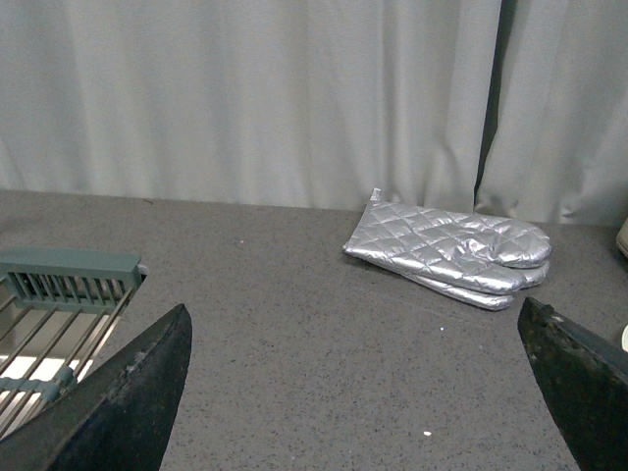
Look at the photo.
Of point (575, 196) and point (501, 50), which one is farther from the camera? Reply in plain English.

Comparing how far point (501, 50) and point (575, 196) are from the camera, the farther is point (575, 196).

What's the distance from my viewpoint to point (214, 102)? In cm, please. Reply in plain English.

Measured from the camera, point (214, 102) is 57.6 centimetres away.

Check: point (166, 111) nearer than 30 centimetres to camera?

No

